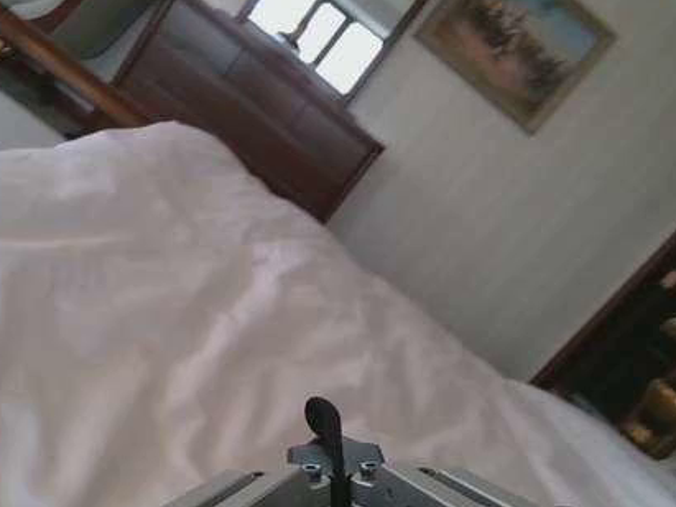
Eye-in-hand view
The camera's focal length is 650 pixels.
<question>Relative to the camera, is pixel 41,476 nearer than pixel 112,413?
a: No b: Yes</question>
<answer>b</answer>
<question>Need the camera-distance difference: pixel 652,297 minus pixel 410,371.
a: 34 cm b: 250 cm c: 66 cm d: 128 cm</question>
<answer>b</answer>
<question>Roughly how far is pixel 576,209 from pixel 652,297 in the actual scene?
a: 121 cm b: 30 cm c: 60 cm</question>
<answer>c</answer>
<question>Please determine whether pixel 643,188 is closer to the camera than pixel 214,438.
a: No b: Yes</question>
<answer>a</answer>
<question>Camera distance of pixel 576,209?
a: 347 cm b: 166 cm</question>
<answer>a</answer>
<question>What is the Euclidean distance between pixel 214,438 and pixel 410,371?
a: 12 cm b: 26 cm c: 6 cm d: 55 cm</question>
<answer>d</answer>
